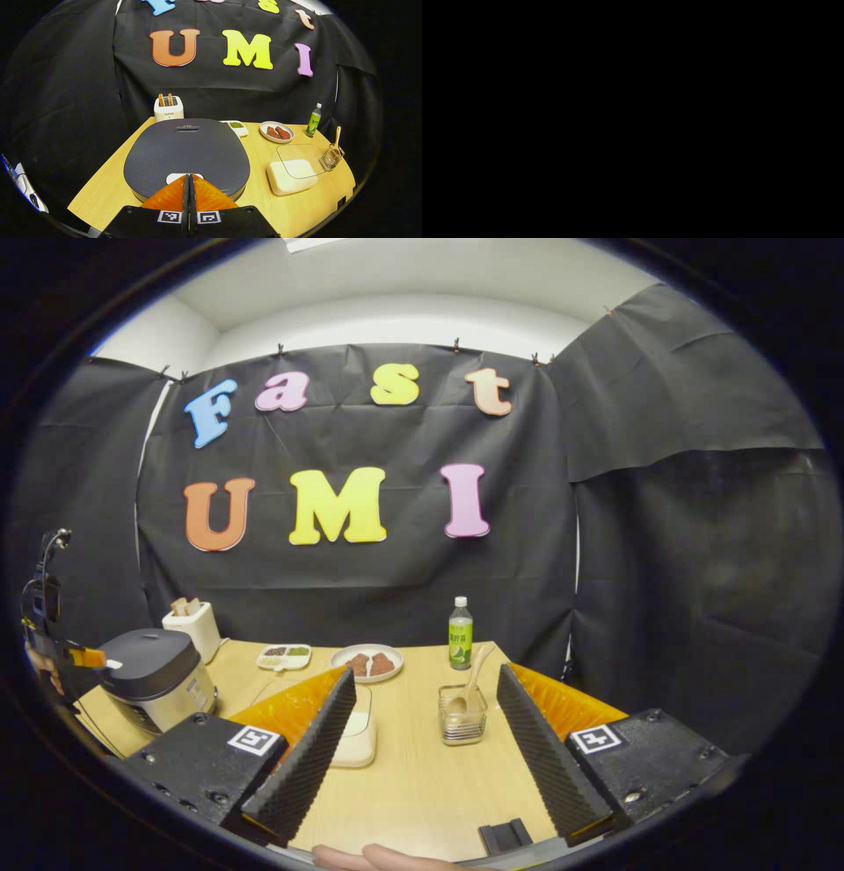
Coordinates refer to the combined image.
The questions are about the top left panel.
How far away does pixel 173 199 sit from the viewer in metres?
0.09

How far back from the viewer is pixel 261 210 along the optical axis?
0.788 feet

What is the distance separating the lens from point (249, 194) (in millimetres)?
297

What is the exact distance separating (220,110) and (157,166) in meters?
0.74

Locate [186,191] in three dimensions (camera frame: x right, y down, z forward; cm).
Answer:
(-2.0, 7.5, 10.0)

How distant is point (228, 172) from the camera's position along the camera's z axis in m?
0.16

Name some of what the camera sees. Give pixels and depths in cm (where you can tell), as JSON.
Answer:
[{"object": "pale button", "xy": [172, 179]}, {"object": "rice cooker", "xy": [187, 153], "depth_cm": 18.8}]

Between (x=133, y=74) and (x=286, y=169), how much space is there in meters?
0.94

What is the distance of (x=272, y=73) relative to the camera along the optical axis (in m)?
0.78

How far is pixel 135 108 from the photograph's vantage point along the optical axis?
0.78 m

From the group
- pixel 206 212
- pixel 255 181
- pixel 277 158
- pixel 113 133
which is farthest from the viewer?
pixel 113 133

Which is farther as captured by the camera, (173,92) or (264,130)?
(173,92)

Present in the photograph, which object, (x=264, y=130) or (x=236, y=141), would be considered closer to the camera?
(x=236, y=141)

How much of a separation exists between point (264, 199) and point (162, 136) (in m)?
0.33

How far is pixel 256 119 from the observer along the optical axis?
36.01 inches

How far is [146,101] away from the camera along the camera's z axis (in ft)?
2.58

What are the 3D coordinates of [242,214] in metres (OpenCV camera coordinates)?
(0.023, 0.069, 0.060)

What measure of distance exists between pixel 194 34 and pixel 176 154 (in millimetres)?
801
